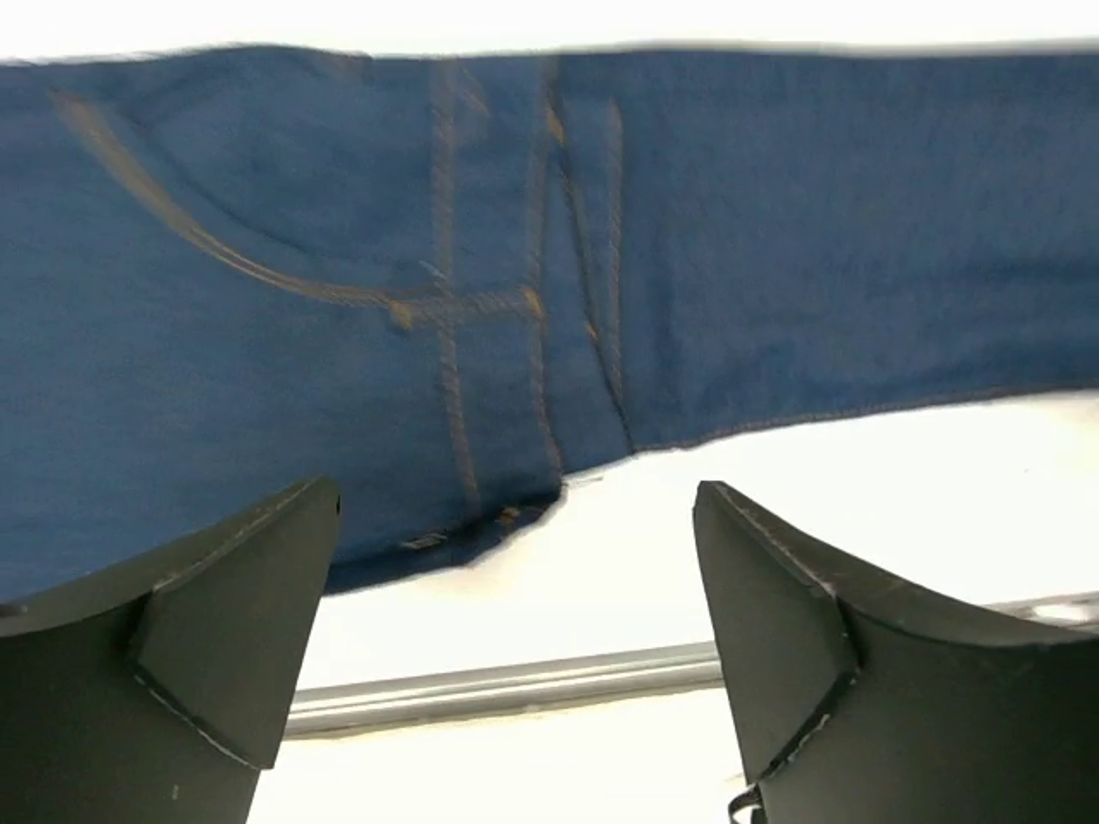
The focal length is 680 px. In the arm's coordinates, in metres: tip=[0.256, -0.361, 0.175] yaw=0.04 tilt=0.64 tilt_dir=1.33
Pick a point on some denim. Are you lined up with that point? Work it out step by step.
Denim: at (443, 287)
Spot straight below the gripper: (454, 360)
Gap right in the picture ≈ -0.004 m
Gap up in the picture ≈ 0.032 m
Picture right, in the arm's axes = (cos(yaw), sin(yaw)) = (cos(0.04), sin(0.04)) = (0.999, 0.040)
Picture up, in the arm's axes = (-sin(yaw), cos(yaw)) = (-0.040, 0.999)
Move = gap right × picture right + gap up × picture up = -0.004 × (0.999, 0.040) + 0.032 × (-0.040, 0.999) = (-0.005, 0.032) m
Goal = tip + move = (0.256, -0.361) + (-0.005, 0.032) = (0.251, -0.329) m
Distance to move = √((-0.005)² + 0.032²) = 0.032 m
Lined up (within 0.02 m)? 0.032 ≥ 0.02, so no
